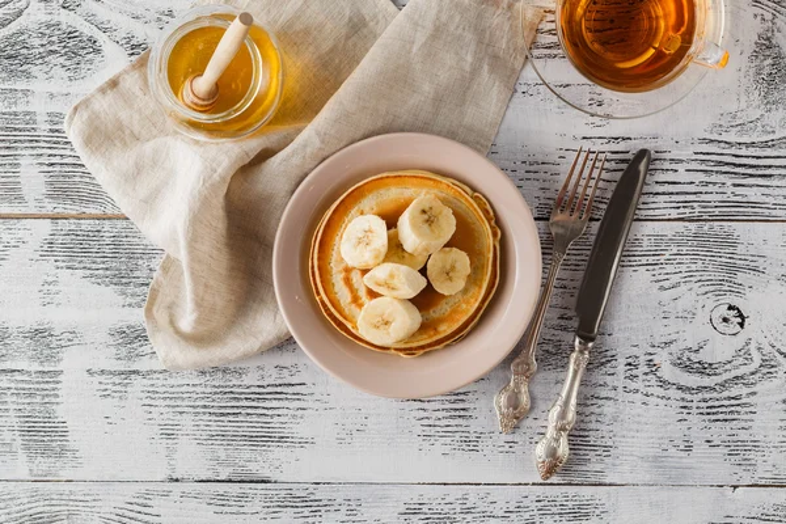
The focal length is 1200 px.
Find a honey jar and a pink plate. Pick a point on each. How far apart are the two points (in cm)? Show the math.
Honey jar: at (233, 84), depth ≈ 81.8 cm
Pink plate: at (435, 362), depth ≈ 82.0 cm
Difference across the image ≈ 23.4 cm
Depth difference = 82.0 - 81.8 = 0.2 cm
Distance = √(difference across the image² + depth difference²) = √(23.4² + 0.2²) = 23.4 cm
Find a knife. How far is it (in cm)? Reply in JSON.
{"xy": [592, 309], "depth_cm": 84.4}
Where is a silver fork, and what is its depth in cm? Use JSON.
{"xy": [565, 237], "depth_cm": 84.6}
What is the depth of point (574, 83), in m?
0.848
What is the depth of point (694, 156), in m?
0.858
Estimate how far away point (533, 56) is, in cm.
84.8
